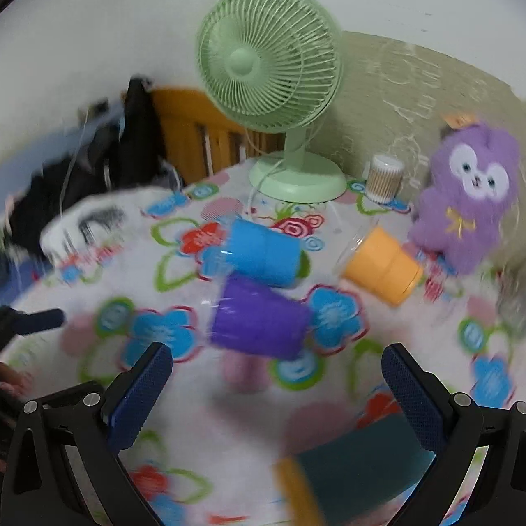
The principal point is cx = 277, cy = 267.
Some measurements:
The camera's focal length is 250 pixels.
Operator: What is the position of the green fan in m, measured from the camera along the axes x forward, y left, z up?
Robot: (0.203, 0.007, 0.236)
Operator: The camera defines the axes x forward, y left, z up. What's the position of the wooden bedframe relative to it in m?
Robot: (0.661, 0.285, 0.468)
